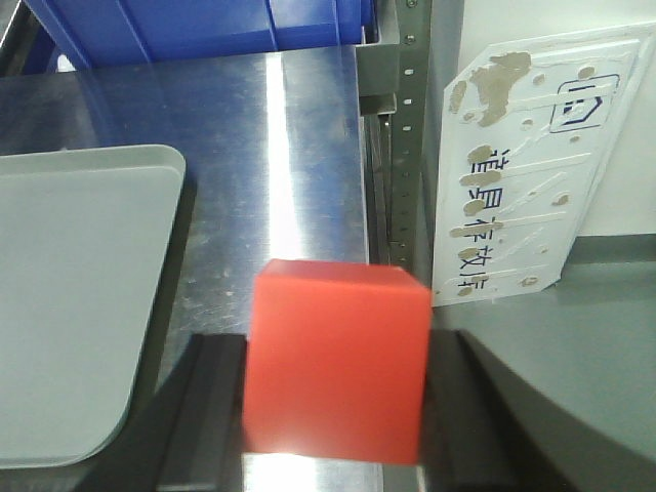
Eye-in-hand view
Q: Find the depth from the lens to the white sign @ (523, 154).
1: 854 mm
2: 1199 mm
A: 1
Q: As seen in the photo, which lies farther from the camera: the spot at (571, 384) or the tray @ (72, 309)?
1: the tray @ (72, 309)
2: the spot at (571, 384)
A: 2
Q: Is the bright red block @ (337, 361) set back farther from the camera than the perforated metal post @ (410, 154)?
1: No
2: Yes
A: 1
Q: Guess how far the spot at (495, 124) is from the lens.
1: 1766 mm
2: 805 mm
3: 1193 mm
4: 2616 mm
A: 2
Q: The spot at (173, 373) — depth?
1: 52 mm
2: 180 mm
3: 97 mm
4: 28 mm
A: 3
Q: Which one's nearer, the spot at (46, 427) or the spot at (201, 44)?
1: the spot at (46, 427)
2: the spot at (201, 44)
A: 1
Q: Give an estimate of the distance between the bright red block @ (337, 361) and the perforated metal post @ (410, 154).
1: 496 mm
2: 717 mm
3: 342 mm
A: 2
